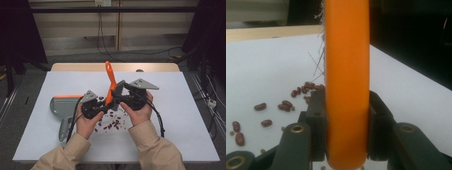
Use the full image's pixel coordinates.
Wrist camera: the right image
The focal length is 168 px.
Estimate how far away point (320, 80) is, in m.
0.307
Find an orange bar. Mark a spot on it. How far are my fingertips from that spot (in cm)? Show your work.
Where the fingertips would meet: at (340, 103), depth ~ 11.4 cm
Orange bar: at (347, 88), depth ~ 8.1 cm
Forward = object depth - fingertip depth = 8.1 - 11.4 = -3.3 cm
Right of the fingertips ~ 0.0 cm
Down from the fingertips ~ -0.9 cm
Total distance = sqrt(forward**2 + right**2 + down**2) = sqrt((-3.3)**2 + 0.0**2 + (-0.9)**2) = 3.4 cm
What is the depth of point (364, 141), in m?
0.085
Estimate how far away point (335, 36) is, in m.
0.078
